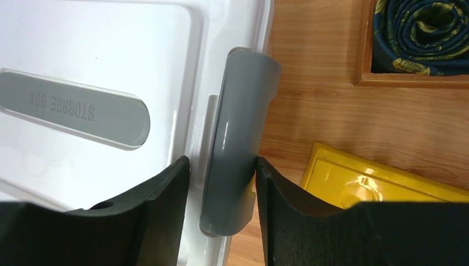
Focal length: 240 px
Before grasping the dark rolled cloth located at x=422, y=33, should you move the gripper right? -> yes
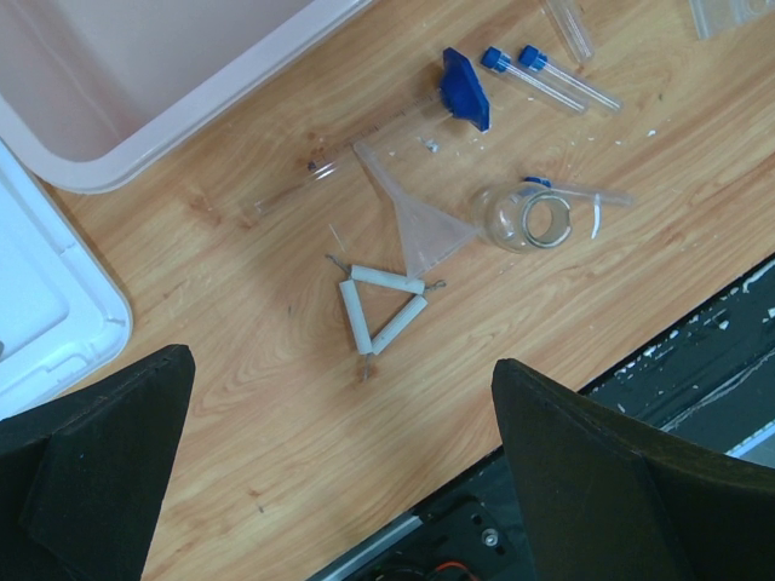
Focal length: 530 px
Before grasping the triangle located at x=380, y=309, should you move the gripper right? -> yes
